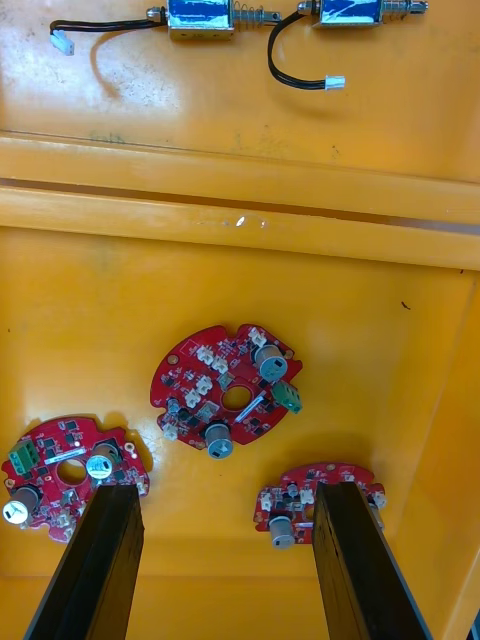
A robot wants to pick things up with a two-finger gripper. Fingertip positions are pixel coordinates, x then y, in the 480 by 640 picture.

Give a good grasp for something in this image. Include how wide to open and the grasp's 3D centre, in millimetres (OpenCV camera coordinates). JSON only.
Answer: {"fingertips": [[141, 418], [276, 426]], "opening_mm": 87, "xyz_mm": [-13, 72, 252]}

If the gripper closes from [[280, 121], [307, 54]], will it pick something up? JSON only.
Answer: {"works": true}

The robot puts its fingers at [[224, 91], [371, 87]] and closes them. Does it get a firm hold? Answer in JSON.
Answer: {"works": true}

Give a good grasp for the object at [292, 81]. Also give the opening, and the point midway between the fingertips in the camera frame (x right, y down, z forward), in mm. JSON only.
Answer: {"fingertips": [[277, 119], [309, 57]], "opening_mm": 31, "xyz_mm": [31, -108, 190]}

